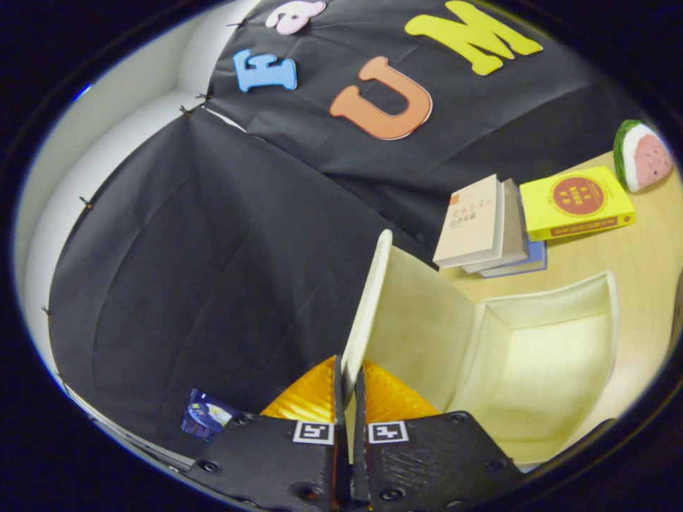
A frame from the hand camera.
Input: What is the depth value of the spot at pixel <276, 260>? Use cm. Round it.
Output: 86 cm.
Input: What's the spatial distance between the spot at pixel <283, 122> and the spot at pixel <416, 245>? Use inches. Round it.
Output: 36 in.
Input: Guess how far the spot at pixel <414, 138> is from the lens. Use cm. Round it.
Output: 66 cm.
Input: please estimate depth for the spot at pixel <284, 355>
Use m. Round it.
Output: 0.80 m.
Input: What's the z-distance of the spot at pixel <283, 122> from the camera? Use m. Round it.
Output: 0.83 m.
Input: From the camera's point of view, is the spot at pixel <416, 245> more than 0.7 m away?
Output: Yes.
